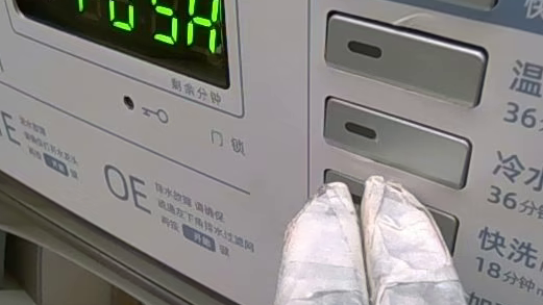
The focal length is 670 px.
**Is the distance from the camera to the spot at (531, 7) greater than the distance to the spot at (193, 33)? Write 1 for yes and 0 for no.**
0

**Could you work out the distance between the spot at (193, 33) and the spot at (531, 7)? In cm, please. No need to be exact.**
7

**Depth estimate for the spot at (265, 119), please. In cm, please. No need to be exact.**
14

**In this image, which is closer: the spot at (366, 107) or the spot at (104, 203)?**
spot at (366, 107)

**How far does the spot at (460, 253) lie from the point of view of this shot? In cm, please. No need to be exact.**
12

